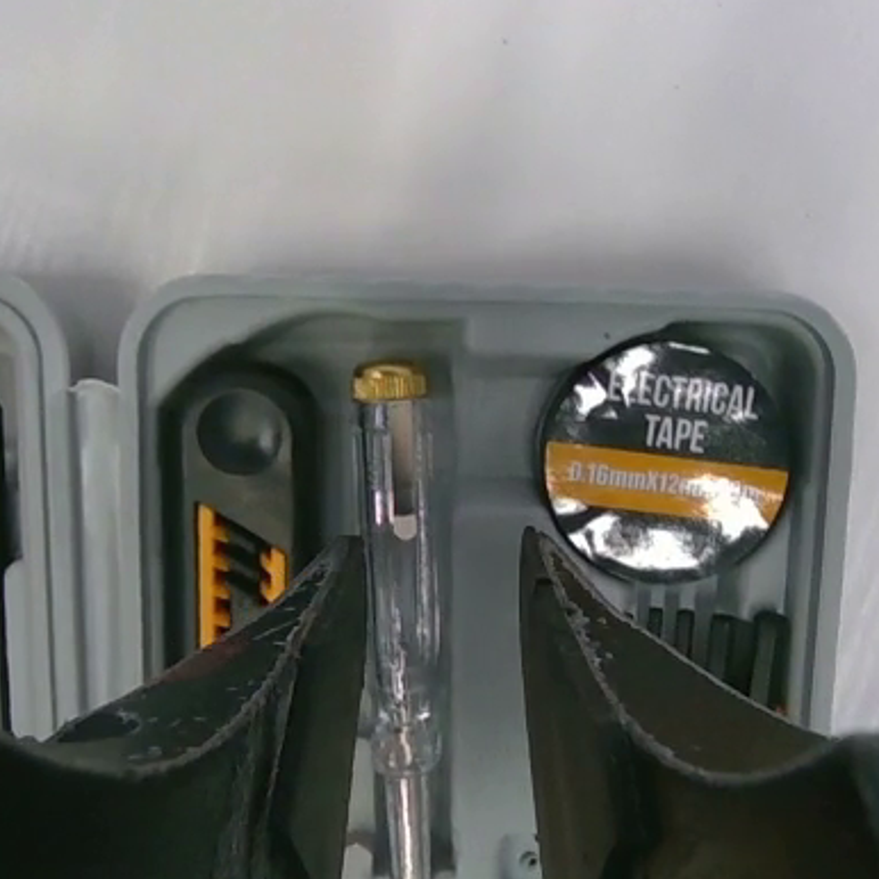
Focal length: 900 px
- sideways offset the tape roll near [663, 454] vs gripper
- 3.8 cm right
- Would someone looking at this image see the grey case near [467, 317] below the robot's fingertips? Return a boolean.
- false
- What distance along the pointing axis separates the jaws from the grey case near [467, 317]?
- approx. 3.2 cm
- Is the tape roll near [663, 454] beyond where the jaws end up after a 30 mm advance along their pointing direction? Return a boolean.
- false
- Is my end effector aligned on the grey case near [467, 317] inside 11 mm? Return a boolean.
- false
